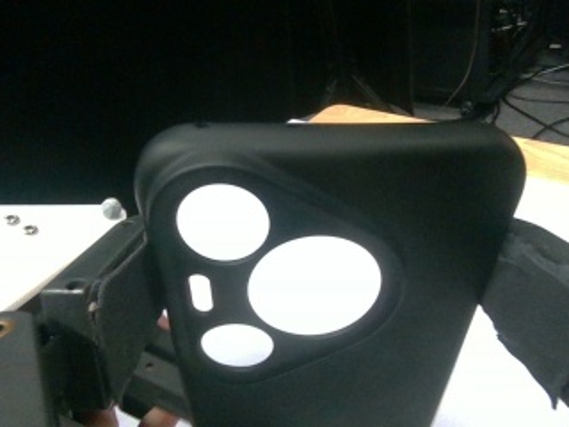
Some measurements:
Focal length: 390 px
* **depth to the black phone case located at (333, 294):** 8.3cm.
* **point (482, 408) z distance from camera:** 24.7cm.
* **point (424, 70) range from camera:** 144.8cm.
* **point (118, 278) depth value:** 7.0cm.
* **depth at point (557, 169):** 41.6cm.
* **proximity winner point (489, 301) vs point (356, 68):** Point (489, 301).
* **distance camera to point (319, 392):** 9.5cm.
